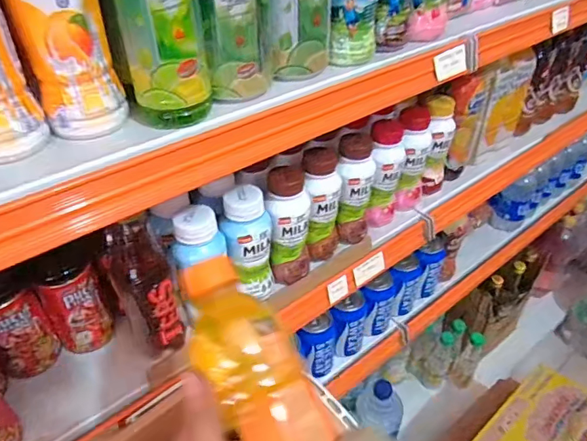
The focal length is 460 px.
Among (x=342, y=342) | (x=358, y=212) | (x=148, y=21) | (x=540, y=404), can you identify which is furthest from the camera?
(x=540, y=404)

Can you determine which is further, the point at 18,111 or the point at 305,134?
the point at 305,134

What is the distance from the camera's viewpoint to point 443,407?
1160 millimetres

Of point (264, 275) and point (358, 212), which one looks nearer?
point (264, 275)

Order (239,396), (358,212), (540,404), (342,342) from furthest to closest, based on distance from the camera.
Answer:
(540,404) → (342,342) → (358,212) → (239,396)

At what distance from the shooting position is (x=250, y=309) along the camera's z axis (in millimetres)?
255

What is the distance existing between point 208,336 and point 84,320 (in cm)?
27.5

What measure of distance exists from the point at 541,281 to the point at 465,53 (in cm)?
111.7

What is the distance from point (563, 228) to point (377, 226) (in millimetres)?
899

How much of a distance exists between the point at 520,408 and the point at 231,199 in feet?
2.424

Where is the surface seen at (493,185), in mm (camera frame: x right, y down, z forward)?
(363, -63, 835)

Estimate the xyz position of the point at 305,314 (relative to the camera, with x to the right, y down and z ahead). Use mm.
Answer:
(16, 119, 575)

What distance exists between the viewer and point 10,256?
310 mm

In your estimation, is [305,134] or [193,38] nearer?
[193,38]

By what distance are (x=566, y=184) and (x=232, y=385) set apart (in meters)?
1.097

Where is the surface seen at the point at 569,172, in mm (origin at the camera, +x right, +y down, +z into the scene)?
(650, -112, 1086)

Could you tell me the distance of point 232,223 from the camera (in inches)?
18.30

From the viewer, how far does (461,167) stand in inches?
28.49

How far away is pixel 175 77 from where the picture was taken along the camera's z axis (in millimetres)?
313

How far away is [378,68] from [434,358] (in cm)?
87.7

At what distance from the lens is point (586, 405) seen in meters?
0.860

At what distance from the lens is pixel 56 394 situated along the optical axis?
1.940 feet

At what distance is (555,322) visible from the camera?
1.390m
